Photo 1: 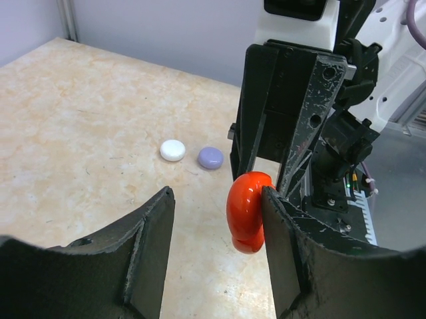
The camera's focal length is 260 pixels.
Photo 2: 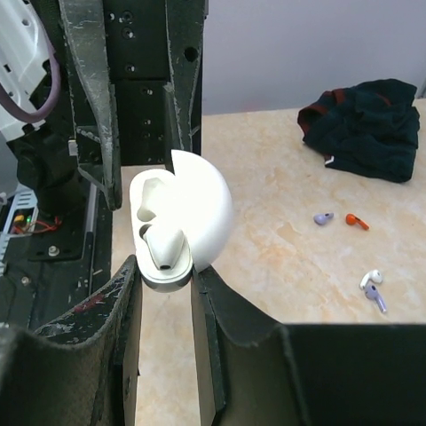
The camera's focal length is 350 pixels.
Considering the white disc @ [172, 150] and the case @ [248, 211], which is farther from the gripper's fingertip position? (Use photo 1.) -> white disc
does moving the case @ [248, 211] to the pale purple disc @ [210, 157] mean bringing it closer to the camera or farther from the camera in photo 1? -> farther
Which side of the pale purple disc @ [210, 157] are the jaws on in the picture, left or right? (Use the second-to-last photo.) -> right
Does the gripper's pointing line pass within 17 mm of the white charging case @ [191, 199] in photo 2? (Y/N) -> N
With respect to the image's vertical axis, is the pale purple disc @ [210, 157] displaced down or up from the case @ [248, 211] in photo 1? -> up
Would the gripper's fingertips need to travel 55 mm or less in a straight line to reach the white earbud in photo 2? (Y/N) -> Y
